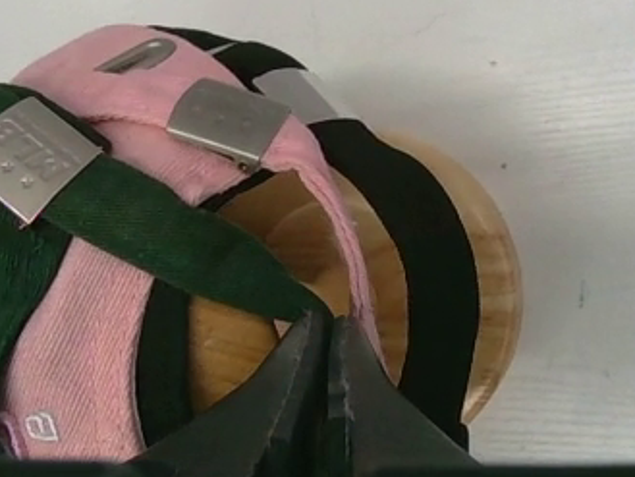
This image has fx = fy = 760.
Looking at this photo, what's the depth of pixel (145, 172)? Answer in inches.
6.3 inches.
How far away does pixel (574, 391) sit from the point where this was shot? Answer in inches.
12.9 inches.
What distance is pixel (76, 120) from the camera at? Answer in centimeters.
16.6 centimeters.
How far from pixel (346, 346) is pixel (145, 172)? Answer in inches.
2.5 inches.
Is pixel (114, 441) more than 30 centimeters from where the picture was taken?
No.
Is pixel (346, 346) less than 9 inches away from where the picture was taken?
Yes.
